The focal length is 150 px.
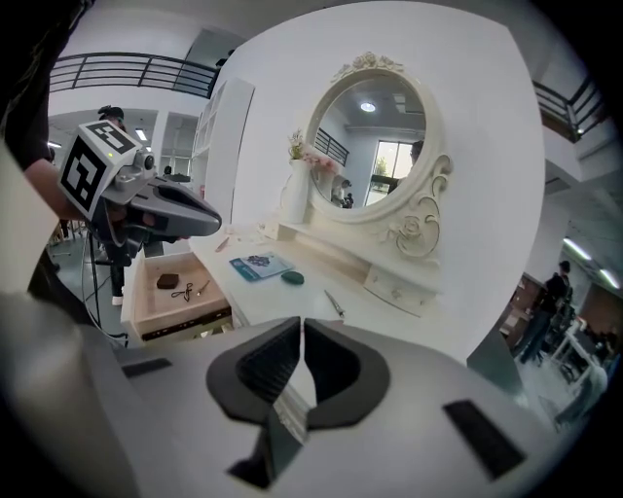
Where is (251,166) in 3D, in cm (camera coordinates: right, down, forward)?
(-36.4, -58.7, 92.4)

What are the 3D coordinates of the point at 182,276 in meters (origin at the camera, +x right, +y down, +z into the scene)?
(-0.444, 0.099, 0.447)

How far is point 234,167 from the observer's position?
107.5 centimetres

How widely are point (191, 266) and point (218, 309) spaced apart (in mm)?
297

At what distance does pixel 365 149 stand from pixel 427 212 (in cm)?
30.3

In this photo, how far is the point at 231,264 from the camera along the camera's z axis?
14.12 inches

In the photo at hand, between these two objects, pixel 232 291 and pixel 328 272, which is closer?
pixel 232 291

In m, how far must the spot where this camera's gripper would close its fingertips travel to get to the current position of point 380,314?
0.27

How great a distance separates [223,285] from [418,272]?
49.8 centimetres

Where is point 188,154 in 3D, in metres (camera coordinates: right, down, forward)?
(-2.594, -2.168, 2.456)

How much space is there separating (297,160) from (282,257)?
35.5 cm

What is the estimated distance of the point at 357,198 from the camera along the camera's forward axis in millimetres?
485

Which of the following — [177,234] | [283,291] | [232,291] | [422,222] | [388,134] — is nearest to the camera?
[177,234]

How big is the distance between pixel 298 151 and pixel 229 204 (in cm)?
95.8

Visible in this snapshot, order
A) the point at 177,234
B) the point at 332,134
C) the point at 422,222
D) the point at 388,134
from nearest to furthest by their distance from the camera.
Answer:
the point at 177,234, the point at 422,222, the point at 388,134, the point at 332,134

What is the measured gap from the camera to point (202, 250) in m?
0.40

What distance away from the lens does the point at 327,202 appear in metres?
0.54

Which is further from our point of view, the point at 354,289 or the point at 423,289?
the point at 354,289

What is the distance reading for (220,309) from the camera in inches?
12.61

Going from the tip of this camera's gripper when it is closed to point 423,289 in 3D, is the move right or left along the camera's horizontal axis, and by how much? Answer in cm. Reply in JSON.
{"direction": "right", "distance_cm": 28.1}

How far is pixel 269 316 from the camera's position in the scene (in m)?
0.23

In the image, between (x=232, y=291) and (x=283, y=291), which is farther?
(x=283, y=291)

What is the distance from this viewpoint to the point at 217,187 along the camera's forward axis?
1.05 m

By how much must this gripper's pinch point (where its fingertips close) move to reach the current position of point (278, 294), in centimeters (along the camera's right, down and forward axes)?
(-4.4, 3.9, 18.8)

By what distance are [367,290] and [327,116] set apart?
0.69 meters

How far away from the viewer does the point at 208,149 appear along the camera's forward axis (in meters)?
0.94

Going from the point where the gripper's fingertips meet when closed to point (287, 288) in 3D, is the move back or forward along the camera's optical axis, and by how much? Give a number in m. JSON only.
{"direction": "forward", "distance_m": 0.212}
